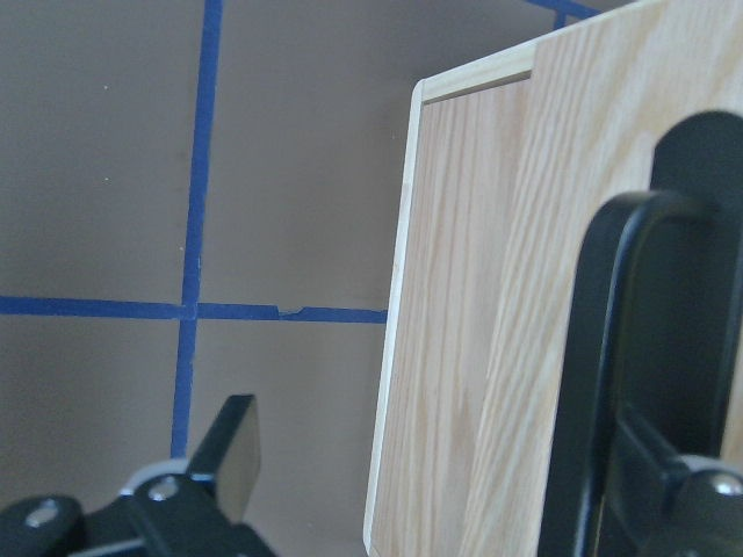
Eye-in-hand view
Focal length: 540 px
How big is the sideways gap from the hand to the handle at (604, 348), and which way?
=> From here, 1.7 inches to the right.
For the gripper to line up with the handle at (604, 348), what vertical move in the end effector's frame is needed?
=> Estimate: 1.1 inches up.
